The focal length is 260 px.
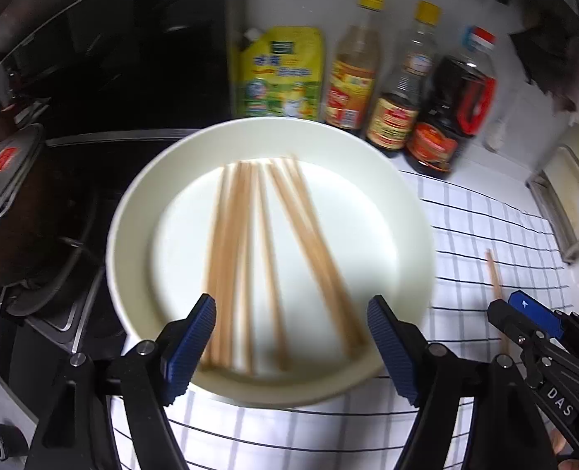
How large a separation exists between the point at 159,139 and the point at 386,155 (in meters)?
0.38

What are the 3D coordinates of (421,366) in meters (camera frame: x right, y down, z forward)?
(0.043, 0.043, 0.067)

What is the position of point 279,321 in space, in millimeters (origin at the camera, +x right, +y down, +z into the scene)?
(-9, 74, 209)

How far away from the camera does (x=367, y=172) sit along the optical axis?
273 millimetres

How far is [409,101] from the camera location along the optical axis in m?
0.29

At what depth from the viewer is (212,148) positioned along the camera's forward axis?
0.28 metres

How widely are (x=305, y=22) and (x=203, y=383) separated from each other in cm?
43.8

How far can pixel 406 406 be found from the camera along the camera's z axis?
18.8 centimetres

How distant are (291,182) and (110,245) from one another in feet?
0.67

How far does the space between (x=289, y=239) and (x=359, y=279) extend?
7.9 cm

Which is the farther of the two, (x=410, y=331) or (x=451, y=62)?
(x=451, y=62)

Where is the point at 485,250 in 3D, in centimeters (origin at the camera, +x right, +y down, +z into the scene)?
(28.8, 2.3, 29.1)

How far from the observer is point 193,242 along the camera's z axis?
0.24 meters

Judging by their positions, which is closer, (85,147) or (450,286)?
(450,286)

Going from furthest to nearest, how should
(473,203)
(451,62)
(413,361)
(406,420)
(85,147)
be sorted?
(85,147), (473,203), (451,62), (406,420), (413,361)

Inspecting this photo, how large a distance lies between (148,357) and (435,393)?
0.09 meters

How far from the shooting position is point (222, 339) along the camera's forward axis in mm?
193

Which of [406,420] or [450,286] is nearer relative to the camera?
[406,420]

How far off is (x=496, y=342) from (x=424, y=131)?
1.017 feet

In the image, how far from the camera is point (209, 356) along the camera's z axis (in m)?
0.18

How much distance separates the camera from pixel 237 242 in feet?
0.81

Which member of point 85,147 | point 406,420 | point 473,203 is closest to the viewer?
point 406,420

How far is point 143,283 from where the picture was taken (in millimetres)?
209
